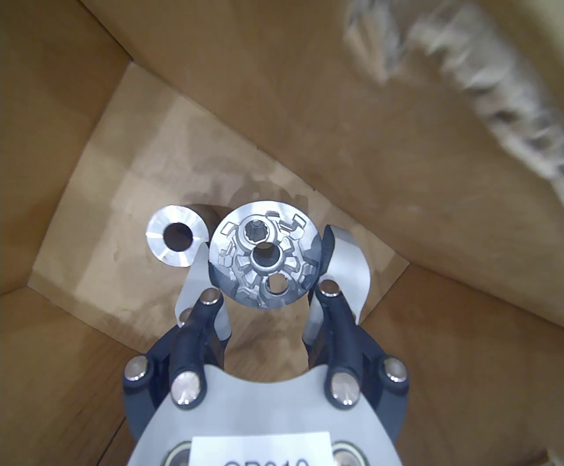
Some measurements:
(1) Where in 3D space is the bored steel cylinder, relative to the camera? Use the camera axes x right, y down, z forward and give the answer in cm.
Solution: (-6.2, 0.2, 13.6)
(2) Using the camera axes x right, y down, z forward, what are the x, y, z coordinates of the round grey cast-metal disc in cm?
Solution: (-0.6, 2.4, 10.5)
